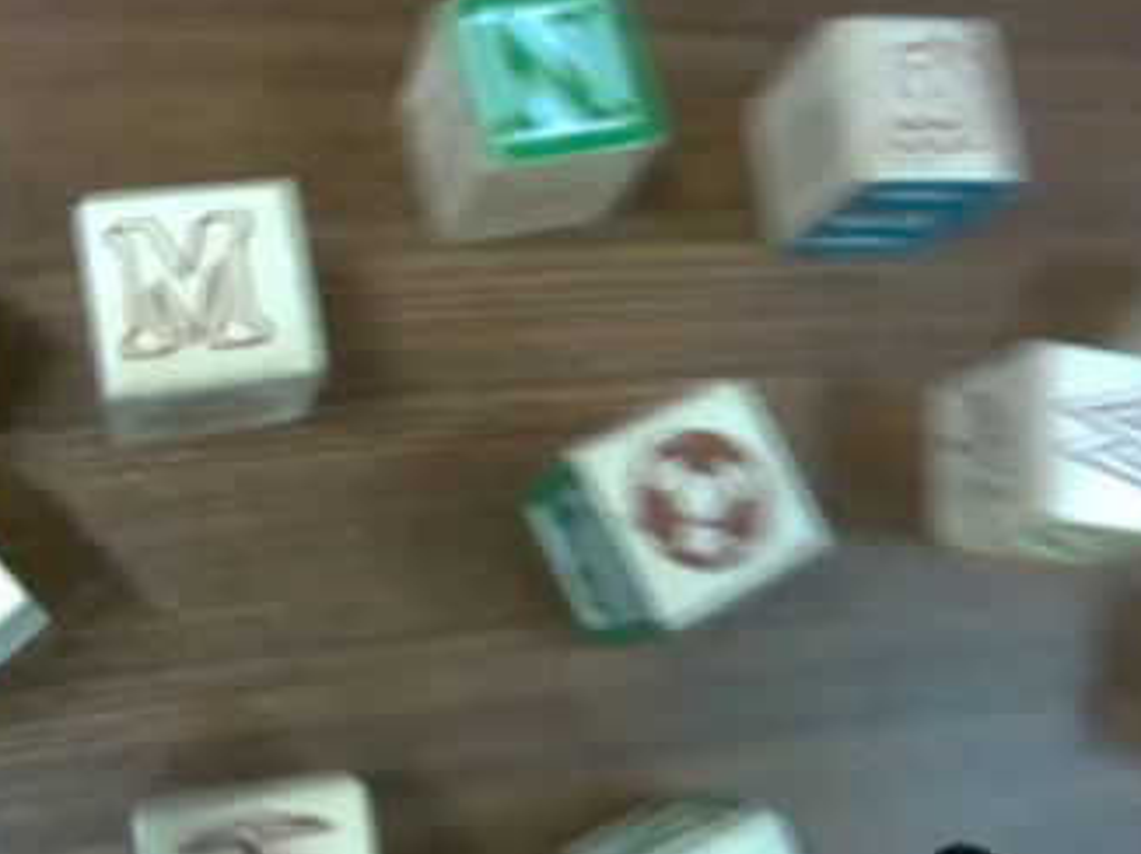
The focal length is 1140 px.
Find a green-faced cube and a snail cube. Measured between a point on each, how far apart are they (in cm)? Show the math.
Green-faced cube: pixel (530, 103), depth ≈ 17.8 cm
Snail cube: pixel (670, 509), depth ≈ 16.8 cm
Offset across the image ≈ 6.7 cm
Depth offset = 17.8 - 16.8 = 1.0 cm
Straight-line distance = √(offset across the image² + depth offset²) = √(6.7² + 1.0²) = 6.8 cm
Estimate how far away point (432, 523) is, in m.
0.19
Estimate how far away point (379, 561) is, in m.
0.19
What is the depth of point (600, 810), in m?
0.19
